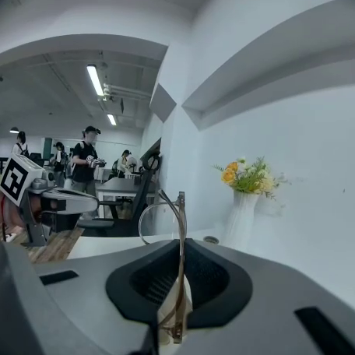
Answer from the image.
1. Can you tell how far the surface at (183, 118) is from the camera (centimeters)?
77.3
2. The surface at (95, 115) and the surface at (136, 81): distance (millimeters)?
2763
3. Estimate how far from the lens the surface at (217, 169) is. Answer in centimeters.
60.7
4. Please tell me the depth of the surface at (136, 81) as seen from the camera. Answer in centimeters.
246.3
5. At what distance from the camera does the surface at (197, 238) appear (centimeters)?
46.5
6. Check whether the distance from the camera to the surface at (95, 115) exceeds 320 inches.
no
